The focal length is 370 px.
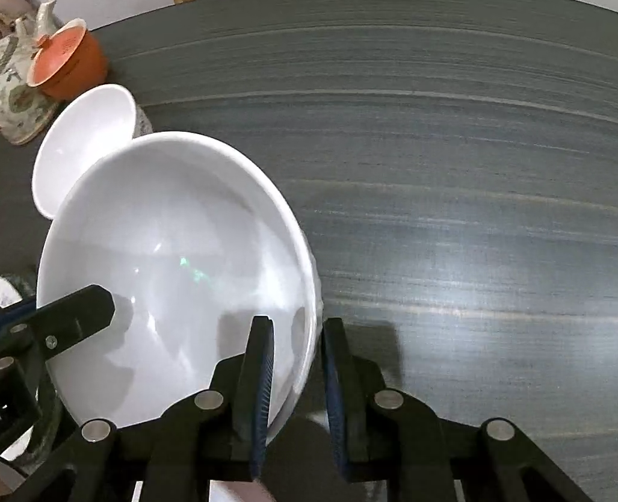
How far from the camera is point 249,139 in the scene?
266mm

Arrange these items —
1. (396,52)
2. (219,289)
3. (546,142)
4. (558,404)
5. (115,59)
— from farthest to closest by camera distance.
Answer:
(115,59), (396,52), (546,142), (558,404), (219,289)

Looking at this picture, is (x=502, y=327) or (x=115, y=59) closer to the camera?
(x=502, y=327)

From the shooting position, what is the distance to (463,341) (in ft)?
0.664

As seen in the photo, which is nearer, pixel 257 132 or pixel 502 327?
pixel 502 327

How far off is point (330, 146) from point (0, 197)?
0.404 m

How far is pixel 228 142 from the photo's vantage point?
10.59 inches

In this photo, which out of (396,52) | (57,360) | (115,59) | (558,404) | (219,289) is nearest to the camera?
(57,360)

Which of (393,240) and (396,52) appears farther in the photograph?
(396,52)

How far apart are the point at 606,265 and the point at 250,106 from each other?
0.945 ft

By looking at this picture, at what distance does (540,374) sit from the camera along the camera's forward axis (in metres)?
0.186

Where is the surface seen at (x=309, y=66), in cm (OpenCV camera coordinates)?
(0.1, -14.7, 27.1)

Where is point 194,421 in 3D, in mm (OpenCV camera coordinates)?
(-24, 36, 70)

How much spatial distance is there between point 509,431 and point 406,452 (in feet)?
0.081

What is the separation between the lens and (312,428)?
0.209 m

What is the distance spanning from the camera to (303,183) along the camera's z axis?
24.8 centimetres

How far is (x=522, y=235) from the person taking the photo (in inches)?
8.16

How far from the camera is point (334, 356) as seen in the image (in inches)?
3.73

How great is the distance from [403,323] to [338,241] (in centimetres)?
6.5

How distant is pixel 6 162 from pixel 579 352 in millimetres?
608

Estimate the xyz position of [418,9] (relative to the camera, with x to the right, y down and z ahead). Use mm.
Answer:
(98, -208, 263)

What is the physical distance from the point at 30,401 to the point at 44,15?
436 millimetres

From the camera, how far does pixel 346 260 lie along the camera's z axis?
0.752 ft
